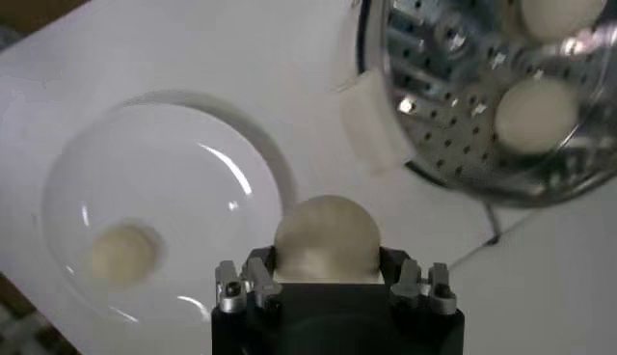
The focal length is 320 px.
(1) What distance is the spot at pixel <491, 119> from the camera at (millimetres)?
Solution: About 343 millimetres.
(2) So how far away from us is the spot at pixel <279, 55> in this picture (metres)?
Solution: I'd say 0.436 metres.
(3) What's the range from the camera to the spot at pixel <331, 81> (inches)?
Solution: I'd say 17.8 inches.
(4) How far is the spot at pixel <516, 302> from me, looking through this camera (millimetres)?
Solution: That's 460 millimetres.
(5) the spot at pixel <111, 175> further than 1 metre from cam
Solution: No
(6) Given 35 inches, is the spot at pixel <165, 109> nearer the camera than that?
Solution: Yes
